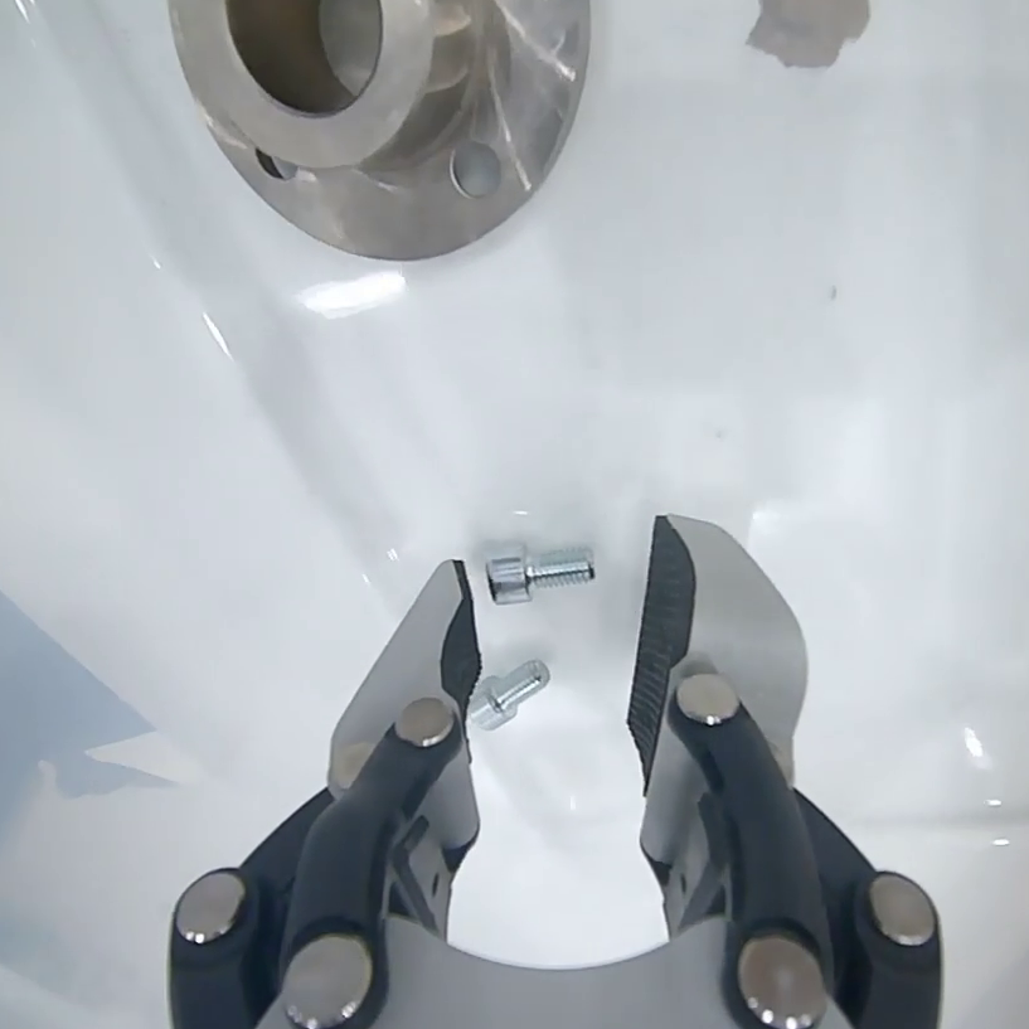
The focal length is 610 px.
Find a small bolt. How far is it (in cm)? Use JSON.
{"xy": [515, 573], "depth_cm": 13.9}
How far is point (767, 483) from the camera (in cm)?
11.9
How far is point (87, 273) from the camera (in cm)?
11.5
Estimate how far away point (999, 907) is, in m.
0.169
